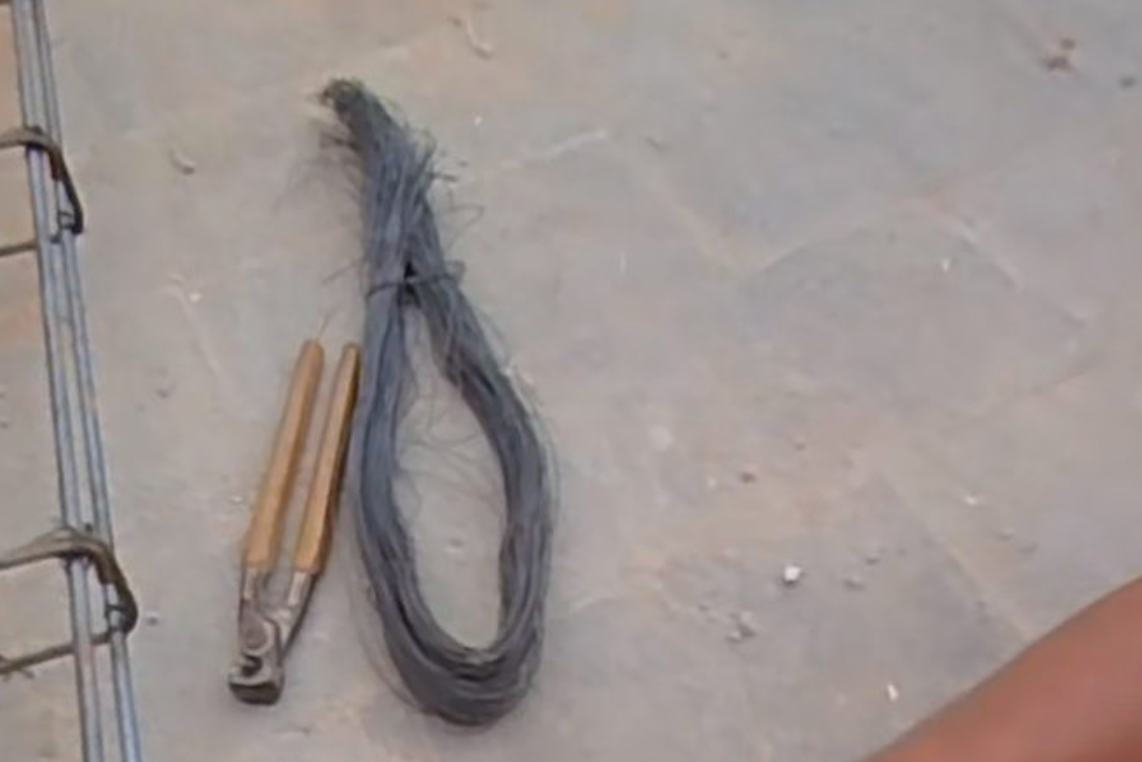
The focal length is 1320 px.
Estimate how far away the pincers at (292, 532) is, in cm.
69.0
